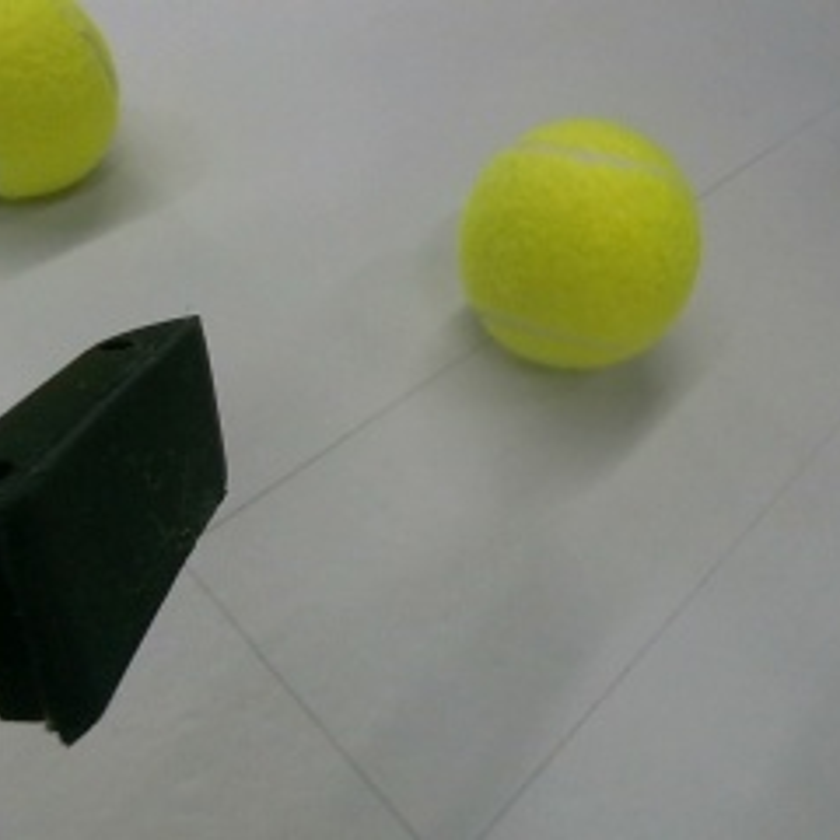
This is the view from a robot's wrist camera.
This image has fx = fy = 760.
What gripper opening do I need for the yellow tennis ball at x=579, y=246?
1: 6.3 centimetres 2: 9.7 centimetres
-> 1
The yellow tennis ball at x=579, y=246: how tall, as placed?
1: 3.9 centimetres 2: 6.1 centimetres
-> 2
